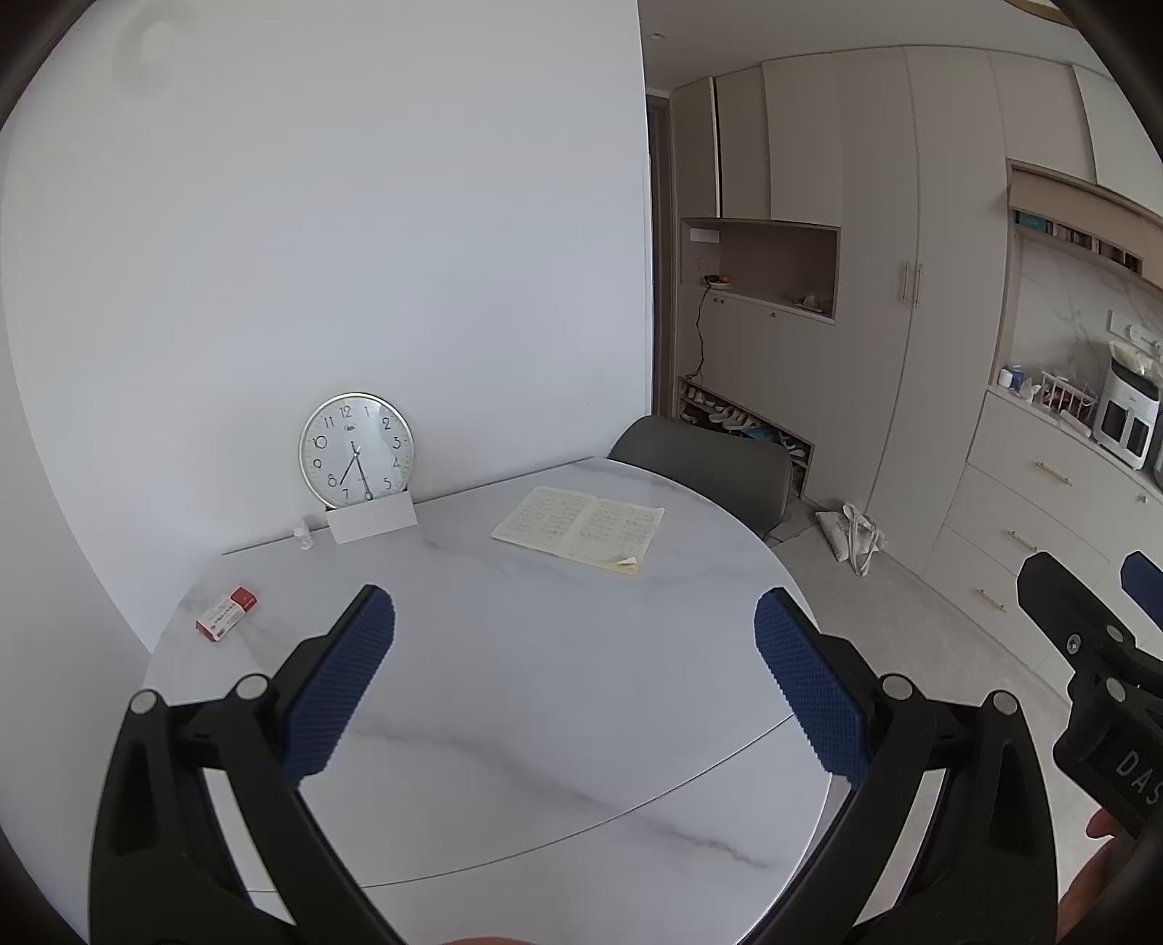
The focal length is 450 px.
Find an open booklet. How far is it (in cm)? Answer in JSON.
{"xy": [580, 521], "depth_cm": 92.0}
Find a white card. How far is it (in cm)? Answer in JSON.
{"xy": [371, 520], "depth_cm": 88.3}
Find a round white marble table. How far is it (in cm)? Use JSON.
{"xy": [509, 698], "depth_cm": 56.8}
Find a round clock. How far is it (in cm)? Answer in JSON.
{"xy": [357, 450], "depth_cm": 86.5}
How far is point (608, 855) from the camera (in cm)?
36.5
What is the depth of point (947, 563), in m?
1.40
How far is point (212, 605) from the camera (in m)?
0.66
